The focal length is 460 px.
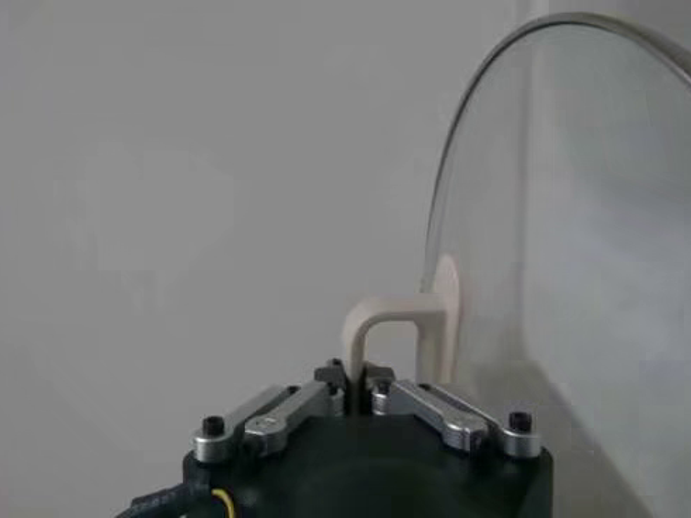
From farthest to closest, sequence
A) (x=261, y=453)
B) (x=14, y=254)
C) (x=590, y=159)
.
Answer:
(x=14, y=254)
(x=590, y=159)
(x=261, y=453)

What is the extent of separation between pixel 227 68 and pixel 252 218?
0.169 m

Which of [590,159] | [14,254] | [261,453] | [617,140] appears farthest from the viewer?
[14,254]

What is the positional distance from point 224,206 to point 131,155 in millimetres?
121

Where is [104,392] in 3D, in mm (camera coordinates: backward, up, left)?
(-604, -179, 324)

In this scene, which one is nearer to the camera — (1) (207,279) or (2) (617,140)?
(2) (617,140)

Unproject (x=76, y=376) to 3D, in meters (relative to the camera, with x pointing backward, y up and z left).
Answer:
(-0.598, -0.157, 0.359)

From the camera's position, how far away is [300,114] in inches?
20.39

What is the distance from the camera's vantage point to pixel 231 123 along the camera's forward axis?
51.9cm

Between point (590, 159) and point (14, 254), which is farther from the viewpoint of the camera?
point (14, 254)

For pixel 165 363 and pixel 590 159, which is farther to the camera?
pixel 165 363

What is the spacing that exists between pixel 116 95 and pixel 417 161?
0.348 meters

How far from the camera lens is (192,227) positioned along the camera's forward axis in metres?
0.549

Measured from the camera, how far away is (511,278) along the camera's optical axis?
0.570m

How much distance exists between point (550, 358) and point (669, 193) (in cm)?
24.9

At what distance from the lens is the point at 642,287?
0.324 metres

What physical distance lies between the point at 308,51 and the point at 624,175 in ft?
1.095

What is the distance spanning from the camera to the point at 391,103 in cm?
51.7

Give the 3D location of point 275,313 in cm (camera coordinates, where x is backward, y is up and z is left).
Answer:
(-57.8, -6.8, 8.9)

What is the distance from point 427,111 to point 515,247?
0.191 metres

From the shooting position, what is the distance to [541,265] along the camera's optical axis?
0.500 m

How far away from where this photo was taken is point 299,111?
1.696 feet

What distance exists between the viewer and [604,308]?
37.5 cm
